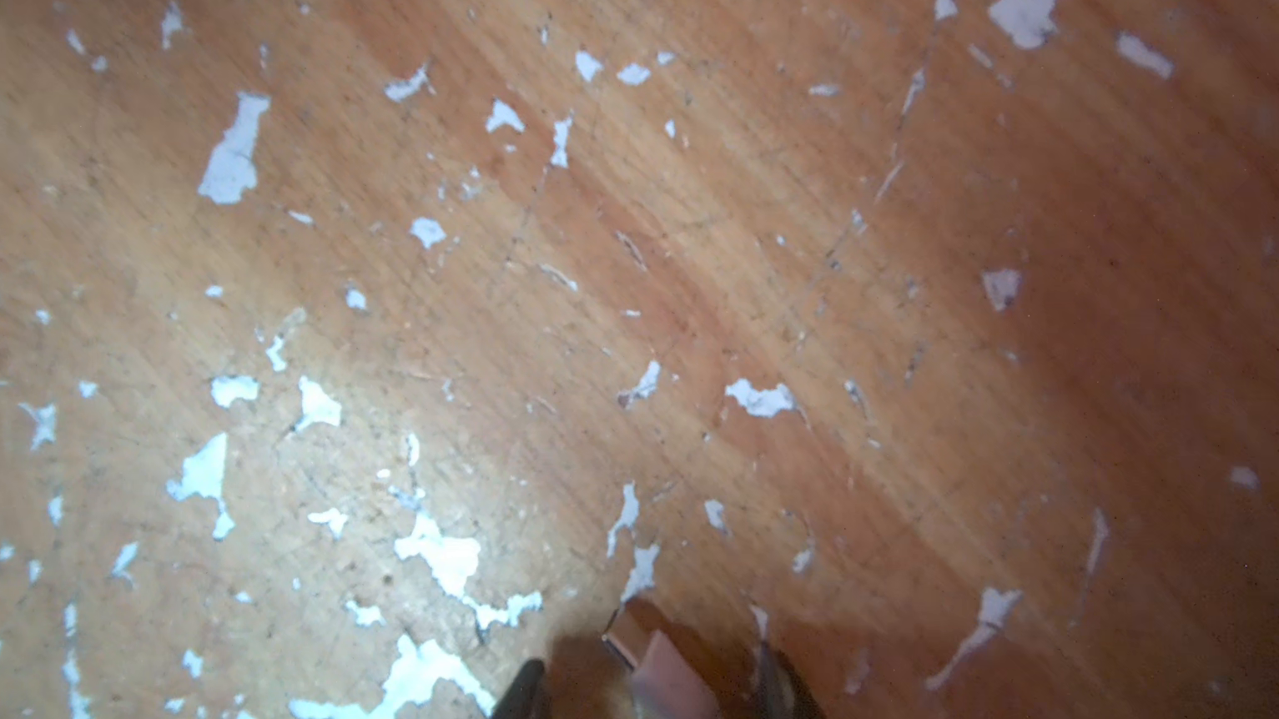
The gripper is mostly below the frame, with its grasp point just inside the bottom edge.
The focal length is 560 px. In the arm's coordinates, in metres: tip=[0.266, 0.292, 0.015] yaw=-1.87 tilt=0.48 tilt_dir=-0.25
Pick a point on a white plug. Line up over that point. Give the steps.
White plug: pixel (667, 680)
Spot straight below the gripper: (660, 678)
Error right in the picture ≈ 0.001 m
Error up in the picture ≈ -0.001 m
Picture right, in the arm's axes = (cos(yaw), sin(yaw)) = (cos(-1.87), sin(-1.87)) = (-0.295, -0.956)
Picture up, in the arm's axes = (-sin(yaw), cos(yaw)) = (0.956, -0.295)
Move = error right × picture right + error up × picture up = 0.001 × (-0.295, -0.956) + (-0.001) × (0.956, -0.295) = (-0.001, -0.001) m
Goal = tip + move = (0.266, 0.292) + (-0.001, -0.001) = (0.265, 0.291) m
Length of the move = √((-0.001)² + (-0.001)²) = 0.001 m
Lined up to begin with (within 0.02 m)? 0.001 < 0.02, so yes
